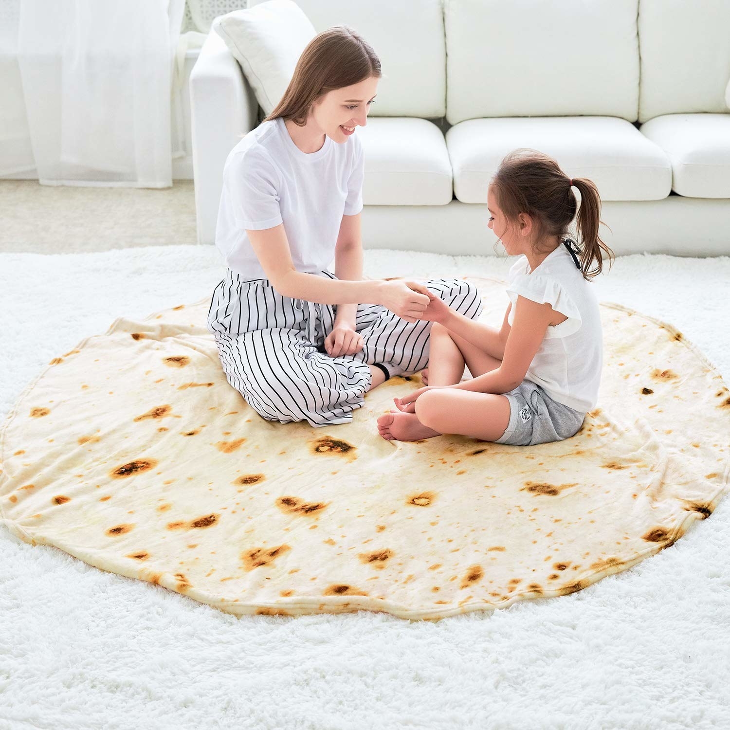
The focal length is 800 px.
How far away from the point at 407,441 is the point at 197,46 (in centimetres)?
269

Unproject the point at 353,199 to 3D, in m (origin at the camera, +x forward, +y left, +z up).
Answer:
(1.90, 0.03, 0.39)

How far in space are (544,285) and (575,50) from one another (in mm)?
1755

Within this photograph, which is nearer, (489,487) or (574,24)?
(489,487)

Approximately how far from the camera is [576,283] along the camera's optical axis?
151 cm

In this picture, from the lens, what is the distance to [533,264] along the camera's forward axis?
1.54 meters

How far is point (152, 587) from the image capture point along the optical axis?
1.32m

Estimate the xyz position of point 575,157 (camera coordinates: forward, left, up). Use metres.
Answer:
(2.55, -0.67, 0.66)

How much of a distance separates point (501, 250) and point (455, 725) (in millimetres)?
1898

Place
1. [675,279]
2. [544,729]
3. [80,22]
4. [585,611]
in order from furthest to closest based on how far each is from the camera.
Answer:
[80,22] > [675,279] > [585,611] > [544,729]

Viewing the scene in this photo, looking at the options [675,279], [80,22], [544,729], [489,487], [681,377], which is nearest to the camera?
[544,729]

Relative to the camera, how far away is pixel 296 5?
9.16 ft

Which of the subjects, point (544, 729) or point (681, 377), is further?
point (681, 377)

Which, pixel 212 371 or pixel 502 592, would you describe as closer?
pixel 502 592

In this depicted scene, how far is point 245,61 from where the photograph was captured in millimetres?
2557

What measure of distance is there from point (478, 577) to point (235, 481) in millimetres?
518

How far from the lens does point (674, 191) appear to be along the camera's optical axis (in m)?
2.61

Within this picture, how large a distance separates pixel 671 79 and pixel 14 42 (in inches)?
107

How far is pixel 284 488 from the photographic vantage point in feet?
5.04

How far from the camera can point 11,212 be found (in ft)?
10.8

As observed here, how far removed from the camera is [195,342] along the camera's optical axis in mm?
2035

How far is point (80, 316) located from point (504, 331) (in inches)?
49.1

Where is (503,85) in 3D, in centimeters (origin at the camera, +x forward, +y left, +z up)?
(291, -50, 101)
